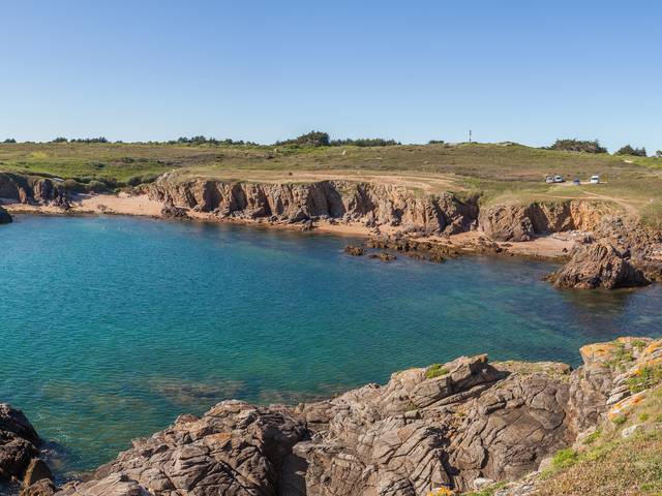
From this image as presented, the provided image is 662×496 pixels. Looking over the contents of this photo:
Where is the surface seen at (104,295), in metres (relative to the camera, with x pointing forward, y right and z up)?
(64.69, -25.26, -5.26)

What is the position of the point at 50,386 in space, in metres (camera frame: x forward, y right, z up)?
(41.84, -20.30, -10.06)

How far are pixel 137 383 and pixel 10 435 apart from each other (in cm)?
1047

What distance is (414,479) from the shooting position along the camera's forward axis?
2730cm

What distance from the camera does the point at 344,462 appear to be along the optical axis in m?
29.4

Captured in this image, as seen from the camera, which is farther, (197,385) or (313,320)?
(313,320)

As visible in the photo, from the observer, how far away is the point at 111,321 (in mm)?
55656

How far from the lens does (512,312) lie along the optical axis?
64.0m

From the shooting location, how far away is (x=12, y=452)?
32.1 meters

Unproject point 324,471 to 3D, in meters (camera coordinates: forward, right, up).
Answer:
(29.53, -0.34, -11.43)

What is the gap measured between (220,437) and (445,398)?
12.1 metres

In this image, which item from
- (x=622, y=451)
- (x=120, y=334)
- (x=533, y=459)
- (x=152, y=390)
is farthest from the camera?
(x=120, y=334)

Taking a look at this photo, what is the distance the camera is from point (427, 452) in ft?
92.5

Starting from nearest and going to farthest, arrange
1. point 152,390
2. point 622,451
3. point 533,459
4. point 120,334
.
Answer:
point 622,451 < point 533,459 < point 152,390 < point 120,334

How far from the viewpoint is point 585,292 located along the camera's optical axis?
71.4m

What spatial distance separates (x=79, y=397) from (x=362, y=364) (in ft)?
70.6

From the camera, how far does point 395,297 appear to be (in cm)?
6850

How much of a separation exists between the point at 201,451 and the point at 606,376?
789 inches

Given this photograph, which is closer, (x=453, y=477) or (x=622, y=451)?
(x=622, y=451)

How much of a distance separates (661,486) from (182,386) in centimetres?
3387

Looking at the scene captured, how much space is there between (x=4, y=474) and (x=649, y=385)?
32.6 meters

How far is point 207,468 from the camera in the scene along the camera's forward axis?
2752 cm
